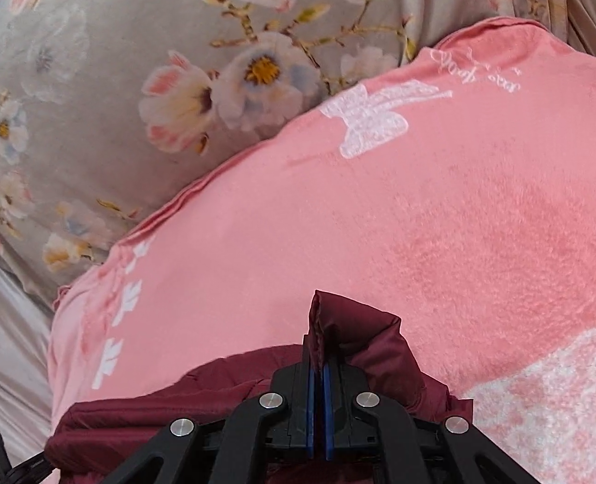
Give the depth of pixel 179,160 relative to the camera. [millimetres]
About 570 mm
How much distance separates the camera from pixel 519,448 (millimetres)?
About 74 mm
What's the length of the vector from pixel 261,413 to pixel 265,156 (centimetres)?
About 50.3 cm
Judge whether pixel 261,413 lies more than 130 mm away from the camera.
No
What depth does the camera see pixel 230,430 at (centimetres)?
About 6.3 cm
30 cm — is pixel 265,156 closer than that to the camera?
No
